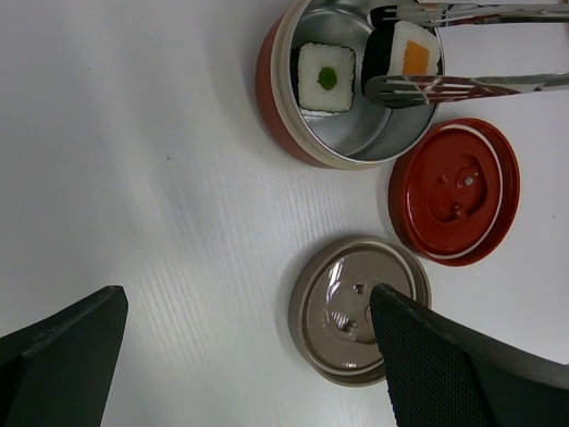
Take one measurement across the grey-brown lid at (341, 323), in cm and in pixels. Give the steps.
True size ≈ 11.4 cm
Edge pixels: (314, 368), (393, 242)
Size in pixels = sqrt((393 - 314)^2 + (368 - 242)^2) = 149 px
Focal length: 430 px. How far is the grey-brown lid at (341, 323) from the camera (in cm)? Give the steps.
Depth = focal length * true size / size in pixels = 430 * 11.4 / 149 = 32.9 cm
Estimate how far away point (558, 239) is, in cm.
39.6
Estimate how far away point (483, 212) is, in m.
0.353
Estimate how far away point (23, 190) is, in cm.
25.1
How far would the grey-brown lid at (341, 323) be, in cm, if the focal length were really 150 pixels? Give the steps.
Depth = focal length * true size / size in pixels = 150 * 11.4 / 149 = 11.5 cm
